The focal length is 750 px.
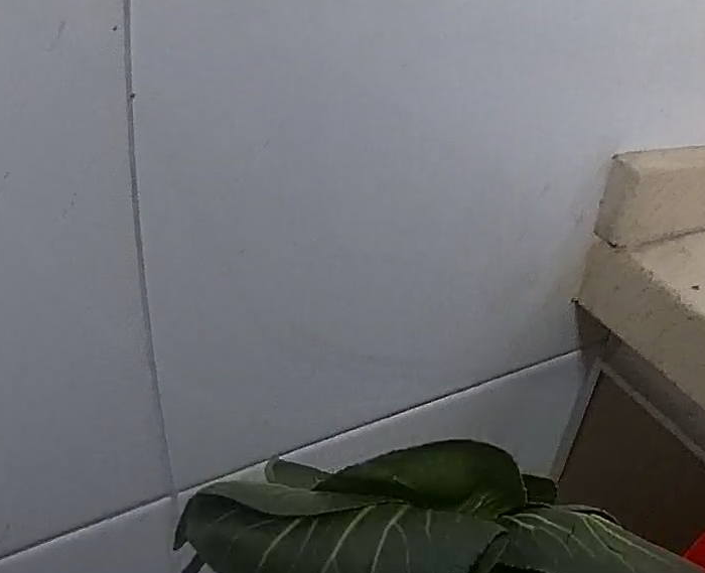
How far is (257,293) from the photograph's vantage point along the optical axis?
0.835 feet

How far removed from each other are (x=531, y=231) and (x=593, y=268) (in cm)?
4.8

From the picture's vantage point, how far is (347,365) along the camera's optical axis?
0.966 feet

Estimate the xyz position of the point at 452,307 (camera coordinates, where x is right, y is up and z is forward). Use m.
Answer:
(0.041, -0.008, 0.308)

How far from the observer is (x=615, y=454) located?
37.2cm

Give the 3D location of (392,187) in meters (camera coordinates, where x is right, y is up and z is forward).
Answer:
(0.013, 0.034, 0.259)

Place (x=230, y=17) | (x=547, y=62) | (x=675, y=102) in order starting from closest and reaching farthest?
(x=230, y=17), (x=547, y=62), (x=675, y=102)

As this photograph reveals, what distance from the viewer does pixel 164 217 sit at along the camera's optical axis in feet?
0.724

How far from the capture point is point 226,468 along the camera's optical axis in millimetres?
290

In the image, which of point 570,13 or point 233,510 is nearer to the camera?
point 233,510

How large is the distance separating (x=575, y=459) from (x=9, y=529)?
0.302 m

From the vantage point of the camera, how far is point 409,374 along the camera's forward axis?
0.317 metres

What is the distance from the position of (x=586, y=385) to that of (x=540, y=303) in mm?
75

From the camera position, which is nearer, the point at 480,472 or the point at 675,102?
the point at 480,472

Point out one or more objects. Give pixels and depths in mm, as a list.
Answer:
- dark green leafy vegetable (424, 557): 103 mm

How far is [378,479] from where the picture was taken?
117mm

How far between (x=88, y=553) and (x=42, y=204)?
149 millimetres

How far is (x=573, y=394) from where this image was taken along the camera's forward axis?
0.394 metres
